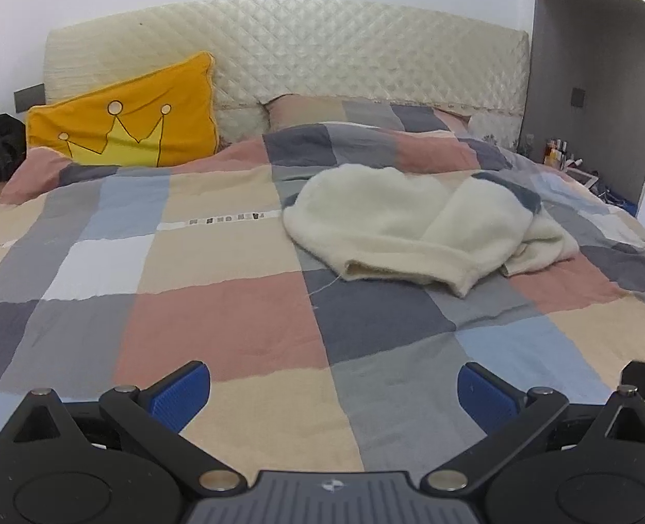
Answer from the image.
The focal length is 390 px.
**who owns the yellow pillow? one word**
Unknown

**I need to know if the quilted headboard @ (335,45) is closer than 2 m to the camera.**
yes

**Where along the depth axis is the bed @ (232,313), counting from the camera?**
about 0.46 m

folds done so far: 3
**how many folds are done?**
3 folds

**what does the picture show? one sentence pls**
A gripper with blue pads faces a bed with a patchwork-style cover and a crumpled cream fabric item lying on top.

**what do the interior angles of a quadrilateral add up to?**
They add up to 360 degrees.

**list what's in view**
A bed with a checked cover, a yellow crown pillow, a checked pillow, a padded headboard, a crumpled cream cloth item and the gripper's jaws.

